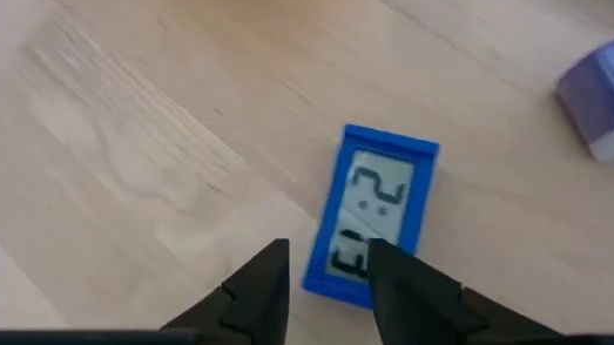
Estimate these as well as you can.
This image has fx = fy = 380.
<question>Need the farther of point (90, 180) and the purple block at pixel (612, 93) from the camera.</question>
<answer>point (90, 180)</answer>
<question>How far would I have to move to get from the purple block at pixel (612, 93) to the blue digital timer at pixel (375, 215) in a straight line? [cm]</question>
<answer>8.8 centimeters</answer>
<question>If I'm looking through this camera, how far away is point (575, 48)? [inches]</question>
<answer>6.4 inches</answer>
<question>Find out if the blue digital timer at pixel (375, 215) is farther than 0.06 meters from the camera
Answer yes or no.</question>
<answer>yes</answer>
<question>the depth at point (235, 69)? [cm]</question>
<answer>16.8 centimeters</answer>
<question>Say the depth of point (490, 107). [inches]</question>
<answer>6.1 inches</answer>
